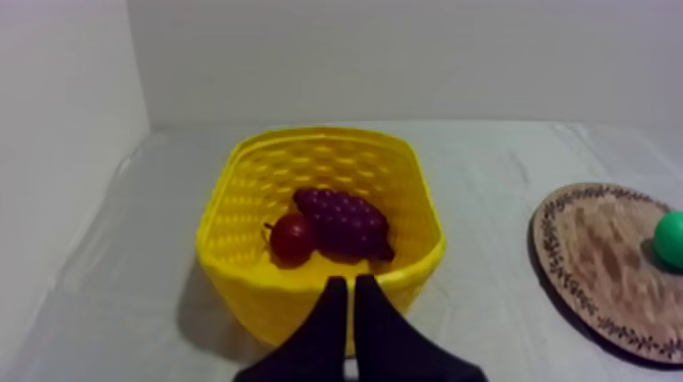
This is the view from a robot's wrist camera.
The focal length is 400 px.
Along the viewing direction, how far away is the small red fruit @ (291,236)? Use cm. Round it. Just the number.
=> 39
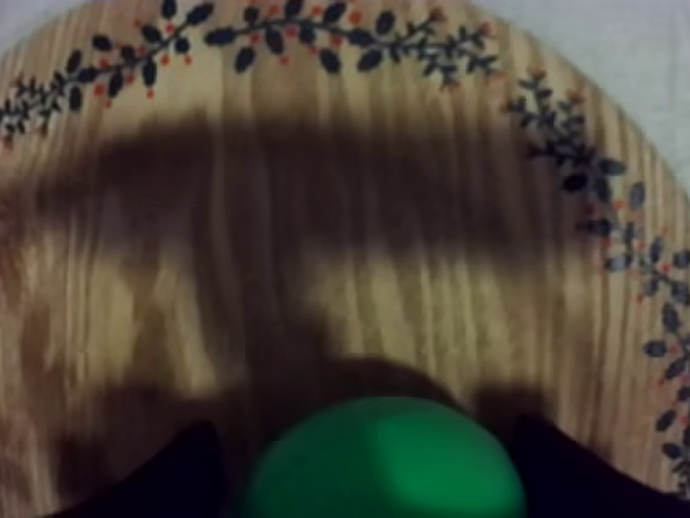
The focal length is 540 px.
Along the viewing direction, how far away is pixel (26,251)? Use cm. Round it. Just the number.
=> 15
